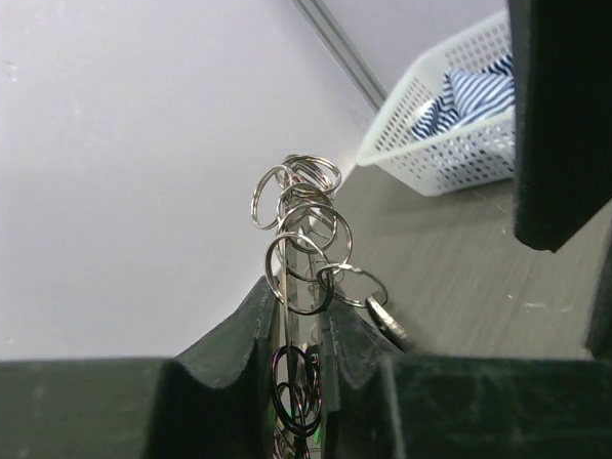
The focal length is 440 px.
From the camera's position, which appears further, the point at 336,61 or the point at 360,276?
the point at 336,61

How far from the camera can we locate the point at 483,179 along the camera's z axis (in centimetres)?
50.9

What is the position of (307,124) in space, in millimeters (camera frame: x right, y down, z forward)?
(2, -189, 800)

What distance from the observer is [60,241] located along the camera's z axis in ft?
1.936

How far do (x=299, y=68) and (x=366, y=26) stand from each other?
5.29 inches

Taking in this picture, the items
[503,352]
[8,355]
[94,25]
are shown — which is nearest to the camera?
[503,352]

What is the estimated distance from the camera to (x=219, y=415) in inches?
1.96

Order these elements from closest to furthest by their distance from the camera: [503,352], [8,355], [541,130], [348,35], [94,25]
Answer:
[541,130] < [503,352] < [8,355] < [94,25] < [348,35]

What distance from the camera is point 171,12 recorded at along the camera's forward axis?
66.9 cm

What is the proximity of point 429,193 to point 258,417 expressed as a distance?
1.729 feet

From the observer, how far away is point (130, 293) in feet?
2.086

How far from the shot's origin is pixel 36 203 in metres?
0.576

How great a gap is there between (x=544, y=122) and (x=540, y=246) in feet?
0.123

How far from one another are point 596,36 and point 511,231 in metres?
0.380

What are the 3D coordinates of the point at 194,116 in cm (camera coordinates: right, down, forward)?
(-17.3, -17.6, 68.9)

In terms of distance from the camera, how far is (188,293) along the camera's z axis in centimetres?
68.0

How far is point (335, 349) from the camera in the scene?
0.275 ft

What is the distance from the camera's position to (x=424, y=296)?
18.14 inches

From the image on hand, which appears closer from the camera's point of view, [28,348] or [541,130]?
[541,130]

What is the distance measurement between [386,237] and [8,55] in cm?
53.8

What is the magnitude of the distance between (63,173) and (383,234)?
1.437 feet

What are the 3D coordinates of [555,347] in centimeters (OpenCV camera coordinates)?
(18.8, 8.9, 33.1)

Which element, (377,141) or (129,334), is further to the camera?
(129,334)
